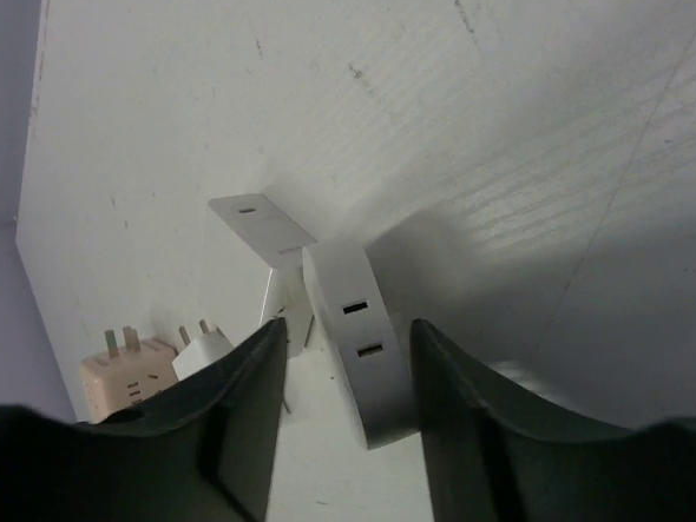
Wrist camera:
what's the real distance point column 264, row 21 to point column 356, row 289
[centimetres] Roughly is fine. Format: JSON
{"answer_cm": 12}
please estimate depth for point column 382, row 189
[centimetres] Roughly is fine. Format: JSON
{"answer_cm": 16}
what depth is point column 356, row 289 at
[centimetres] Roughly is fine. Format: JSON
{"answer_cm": 13}
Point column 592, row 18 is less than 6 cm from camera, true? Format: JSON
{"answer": false}
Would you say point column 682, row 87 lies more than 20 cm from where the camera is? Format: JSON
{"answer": false}
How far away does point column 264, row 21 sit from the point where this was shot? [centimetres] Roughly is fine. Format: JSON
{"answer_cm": 19}
